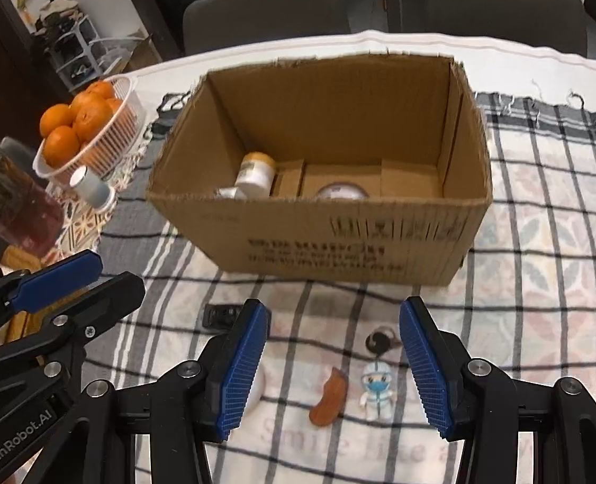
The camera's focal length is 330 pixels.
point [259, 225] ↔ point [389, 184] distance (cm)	17.4
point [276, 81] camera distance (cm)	27.5
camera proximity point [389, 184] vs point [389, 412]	point [389, 412]
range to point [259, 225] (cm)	22.2
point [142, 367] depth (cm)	32.3
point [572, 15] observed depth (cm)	36.1
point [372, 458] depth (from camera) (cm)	23.4
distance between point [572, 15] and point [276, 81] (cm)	66.4
